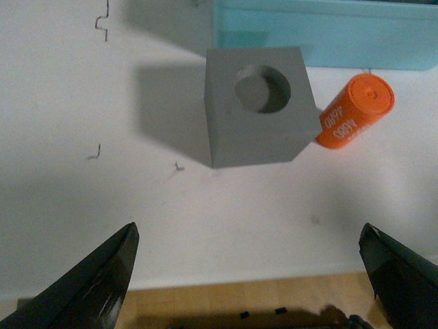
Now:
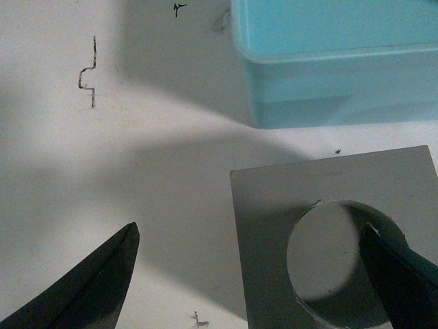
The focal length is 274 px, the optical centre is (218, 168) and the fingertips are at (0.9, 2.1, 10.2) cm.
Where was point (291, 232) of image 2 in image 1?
[236, 75]
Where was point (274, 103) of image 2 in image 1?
[229, 33]
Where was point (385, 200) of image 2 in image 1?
[280, 66]
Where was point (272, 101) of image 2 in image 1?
[228, 30]
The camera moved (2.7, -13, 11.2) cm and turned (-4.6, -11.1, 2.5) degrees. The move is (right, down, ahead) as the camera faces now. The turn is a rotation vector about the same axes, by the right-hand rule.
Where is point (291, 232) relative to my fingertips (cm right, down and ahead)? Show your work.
In image 1: (236, 75)
Lens distortion: small
Corrected for the turn = (236, 75) rotated by (4.6, 11.1, -2.5) degrees = (287, 44)
Disparity in y = 44 − 232 = -188 px
Pixels from centre = 44 − 168 = -124 px
Depth = (focal length × move down − pixels from centre × move ahead) / disparity = (274 × (-13) − (-124) × 11.2) / (-188) = (-3562 − (-1388.8)) / (-188) = -2173.2 / (-188) = 11.6 cm
Right of the camera = (x − centre x) × depth / focal length = (291 − 218) × 11.6 / 274 = 3.1 cm
Down from the camera = (y − centre y) × depth / focal length = (232 − 168) × 11.6 / 274 = 2.7 cm
From the fingertips = (right, down, depth) − fingertips = (3.1, 2.7, 11.6) − (0.9, 2.1, 10.2) = (2.2, 0.6, 1.4) cm
Is that point where the fingertips would close? maybe
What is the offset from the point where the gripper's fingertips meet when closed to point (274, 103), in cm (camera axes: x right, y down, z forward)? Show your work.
In image 1: (229, 33)
Lens distortion: small
Corrected for the turn = (229, 33) rotated by (4.6, 11.1, -2.5) degrees = (278, -1)
Disparity in y = -1 − 103 = -104 px
Pixels from centre = -1 − 168 = -169 px
Depth = (focal length × move down − pixels from centre × move ahead) / disparity = (274 × (-13) − (-169) × 11.2) / (-104) = (-3562 − (-1892.8)) / (-104) = -1669.2 / (-104) = 16.1 cm
Right of the camera = (x − centre x) × depth / focal length = (274 − 218) × 16.1 / 274 = 3.3 cm
Down from the camera = (y − centre y) × depth / focal length = (103 − 168) × 16.1 / 274 = -3.8 cm
From the fingertips = (right, down, depth) − fingertips = (3.3, -3.8, 16.1) − (0.9, 2.1, 10.2) = (2.4, -5.9, 5.9) cm
Is that point where the fingertips would close? no
